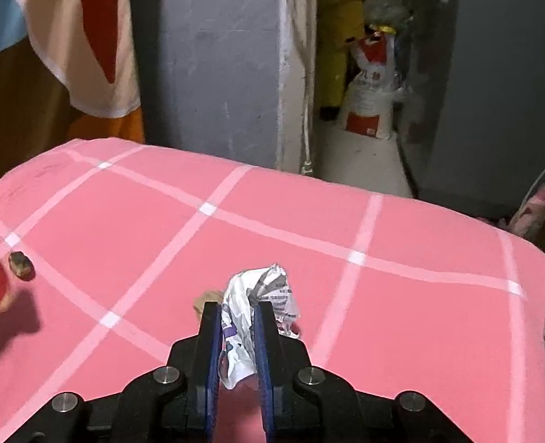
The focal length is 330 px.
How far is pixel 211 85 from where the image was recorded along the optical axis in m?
0.57

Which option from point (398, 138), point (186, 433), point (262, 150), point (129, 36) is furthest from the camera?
point (398, 138)

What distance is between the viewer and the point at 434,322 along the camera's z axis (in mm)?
154

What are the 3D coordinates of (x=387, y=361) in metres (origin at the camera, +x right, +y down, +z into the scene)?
(0.057, 0.066, 0.142)

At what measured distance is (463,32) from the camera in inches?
25.22

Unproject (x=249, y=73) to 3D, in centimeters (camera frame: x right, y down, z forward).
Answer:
(-3.5, -26.3, 54.3)

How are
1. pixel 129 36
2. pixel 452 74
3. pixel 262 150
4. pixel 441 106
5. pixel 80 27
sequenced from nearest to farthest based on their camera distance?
pixel 80 27, pixel 129 36, pixel 262 150, pixel 452 74, pixel 441 106

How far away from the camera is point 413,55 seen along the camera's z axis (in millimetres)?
1089

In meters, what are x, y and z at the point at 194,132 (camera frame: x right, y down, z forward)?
(-0.157, -0.183, 0.644)

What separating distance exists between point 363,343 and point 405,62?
140.1 centimetres

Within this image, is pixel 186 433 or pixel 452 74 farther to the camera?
pixel 452 74

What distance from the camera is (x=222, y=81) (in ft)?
1.84

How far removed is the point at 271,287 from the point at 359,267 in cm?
7.6

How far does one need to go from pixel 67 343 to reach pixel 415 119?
1219mm

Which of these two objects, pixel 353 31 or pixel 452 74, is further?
pixel 353 31

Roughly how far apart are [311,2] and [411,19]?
35.55 inches

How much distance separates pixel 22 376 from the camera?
0.385 feet

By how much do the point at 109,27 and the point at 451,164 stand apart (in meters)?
0.94

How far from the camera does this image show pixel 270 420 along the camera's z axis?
0.223 ft

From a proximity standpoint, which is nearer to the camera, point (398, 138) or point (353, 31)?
point (353, 31)

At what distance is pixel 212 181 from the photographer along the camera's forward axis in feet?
0.82

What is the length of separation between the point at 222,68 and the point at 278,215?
429 millimetres

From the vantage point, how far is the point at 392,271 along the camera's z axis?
0.613 ft
